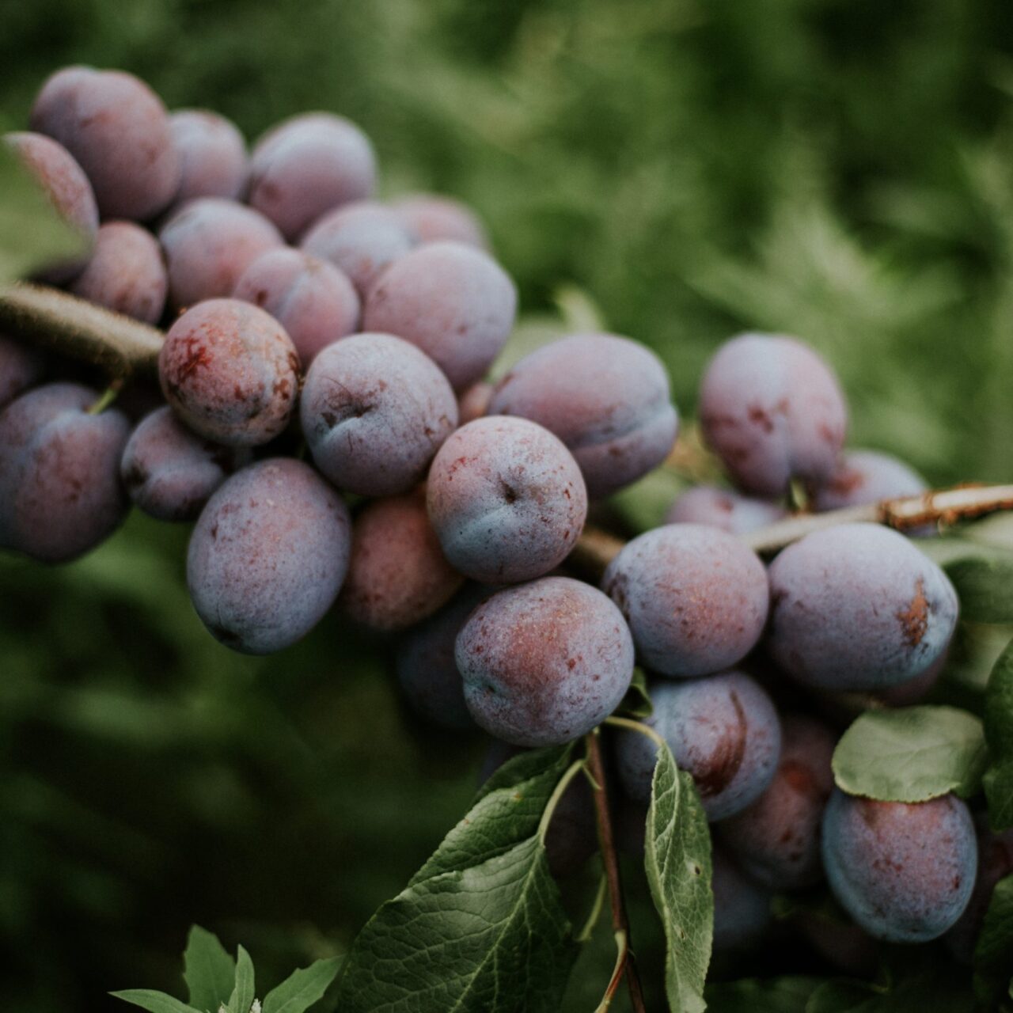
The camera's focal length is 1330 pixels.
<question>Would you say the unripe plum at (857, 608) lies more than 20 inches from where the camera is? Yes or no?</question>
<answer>no</answer>
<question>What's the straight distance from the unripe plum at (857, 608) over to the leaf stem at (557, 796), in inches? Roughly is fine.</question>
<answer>3 inches</answer>
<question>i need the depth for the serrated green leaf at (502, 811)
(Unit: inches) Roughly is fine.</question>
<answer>11 inches</answer>
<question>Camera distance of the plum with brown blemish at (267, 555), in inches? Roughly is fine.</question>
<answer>11 inches</answer>
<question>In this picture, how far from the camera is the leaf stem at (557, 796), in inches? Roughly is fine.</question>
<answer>11 inches</answer>
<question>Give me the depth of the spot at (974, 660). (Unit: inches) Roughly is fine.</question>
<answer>13 inches</answer>
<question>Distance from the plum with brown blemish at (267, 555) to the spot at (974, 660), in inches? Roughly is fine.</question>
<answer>7 inches</answer>
